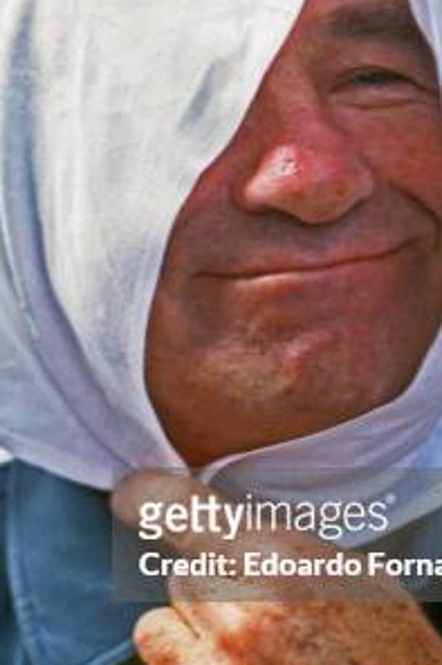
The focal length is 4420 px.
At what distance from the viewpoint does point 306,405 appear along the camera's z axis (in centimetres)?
308

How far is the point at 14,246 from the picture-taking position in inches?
125

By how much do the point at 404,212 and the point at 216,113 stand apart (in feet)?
0.68

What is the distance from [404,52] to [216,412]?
29cm

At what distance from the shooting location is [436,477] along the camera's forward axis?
10.8ft

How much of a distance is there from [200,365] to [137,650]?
8.2 inches

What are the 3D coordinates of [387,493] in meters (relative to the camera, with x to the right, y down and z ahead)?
(0.12, 0.12, 3.26)

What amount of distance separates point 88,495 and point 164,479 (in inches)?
7.5

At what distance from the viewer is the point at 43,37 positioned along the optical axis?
3085 mm

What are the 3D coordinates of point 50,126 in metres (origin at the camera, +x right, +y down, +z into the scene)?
(-0.12, -0.14, 3.10)

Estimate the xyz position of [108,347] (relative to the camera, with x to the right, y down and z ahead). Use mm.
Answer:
(-79, 10, 3131)

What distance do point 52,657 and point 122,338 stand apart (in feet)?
0.79

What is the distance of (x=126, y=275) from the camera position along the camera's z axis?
3068mm

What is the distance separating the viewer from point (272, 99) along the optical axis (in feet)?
9.96

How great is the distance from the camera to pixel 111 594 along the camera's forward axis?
324 cm

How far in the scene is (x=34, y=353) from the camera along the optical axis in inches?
127

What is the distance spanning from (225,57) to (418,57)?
0.71 feet

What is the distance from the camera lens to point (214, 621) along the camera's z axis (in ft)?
9.72
